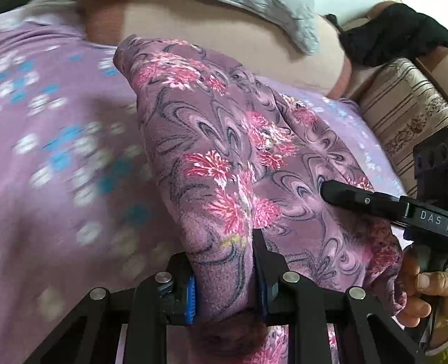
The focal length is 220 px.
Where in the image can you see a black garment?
(395, 34)

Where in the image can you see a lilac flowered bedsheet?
(34, 152)

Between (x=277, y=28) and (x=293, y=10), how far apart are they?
6.8cm

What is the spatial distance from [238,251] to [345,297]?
0.046m

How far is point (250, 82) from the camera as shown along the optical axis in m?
0.189

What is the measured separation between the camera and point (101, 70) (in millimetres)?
269

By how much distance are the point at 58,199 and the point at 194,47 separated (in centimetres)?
18.0

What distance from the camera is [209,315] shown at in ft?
0.250

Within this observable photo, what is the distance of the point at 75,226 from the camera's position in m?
0.154

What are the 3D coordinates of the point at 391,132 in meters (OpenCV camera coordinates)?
(0.579, -0.170, 0.593)

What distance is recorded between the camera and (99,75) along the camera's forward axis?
26.2 centimetres

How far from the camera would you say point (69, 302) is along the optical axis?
0.119 meters

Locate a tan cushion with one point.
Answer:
[195, 24]

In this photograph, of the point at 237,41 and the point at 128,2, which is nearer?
the point at 128,2

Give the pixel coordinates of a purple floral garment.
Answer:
(231, 152)

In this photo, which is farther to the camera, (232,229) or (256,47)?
(256,47)

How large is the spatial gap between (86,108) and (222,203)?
234 millimetres

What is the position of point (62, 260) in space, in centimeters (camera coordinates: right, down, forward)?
(-13.0, 6.3, 13.4)

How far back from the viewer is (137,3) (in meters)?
0.279

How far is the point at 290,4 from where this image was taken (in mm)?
307

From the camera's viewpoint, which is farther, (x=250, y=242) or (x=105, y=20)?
(x=105, y=20)
